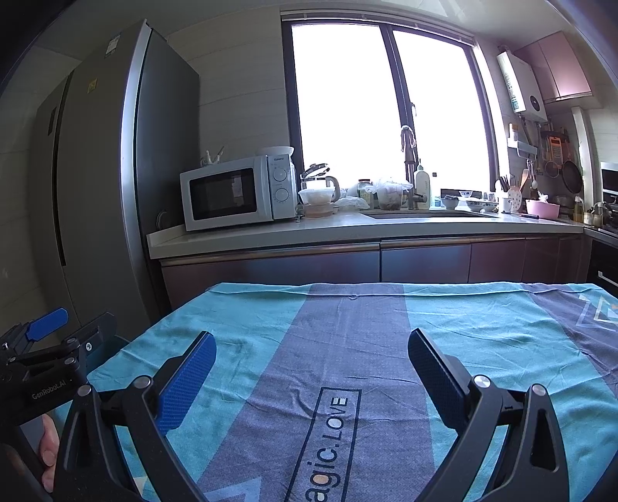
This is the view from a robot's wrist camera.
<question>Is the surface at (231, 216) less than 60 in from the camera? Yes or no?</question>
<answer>Yes.</answer>
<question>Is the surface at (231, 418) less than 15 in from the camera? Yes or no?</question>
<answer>Yes.</answer>
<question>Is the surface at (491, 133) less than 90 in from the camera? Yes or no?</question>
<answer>Yes.</answer>
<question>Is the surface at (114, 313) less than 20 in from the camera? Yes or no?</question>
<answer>No.</answer>
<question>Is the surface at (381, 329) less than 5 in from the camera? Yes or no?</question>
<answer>No.</answer>
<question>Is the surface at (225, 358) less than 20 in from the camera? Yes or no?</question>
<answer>Yes.</answer>
